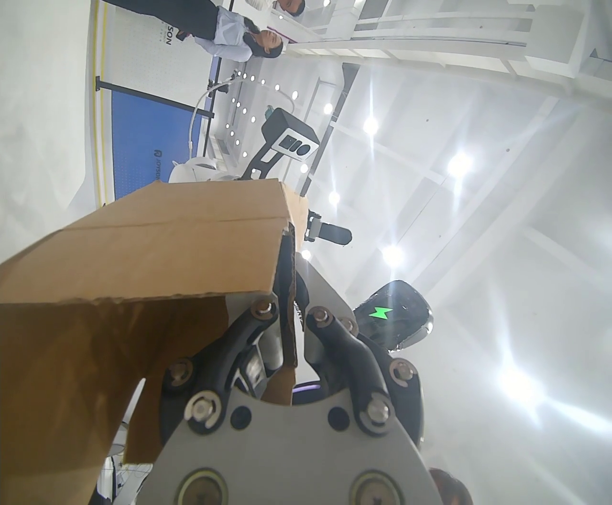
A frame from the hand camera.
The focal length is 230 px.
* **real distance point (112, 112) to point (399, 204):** 174 in
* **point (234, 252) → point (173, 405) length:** 2 in
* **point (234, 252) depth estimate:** 3 in
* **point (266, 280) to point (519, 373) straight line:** 188 in
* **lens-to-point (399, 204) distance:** 169 in
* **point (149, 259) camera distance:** 3 in
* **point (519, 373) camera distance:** 121 in
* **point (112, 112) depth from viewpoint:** 87 in
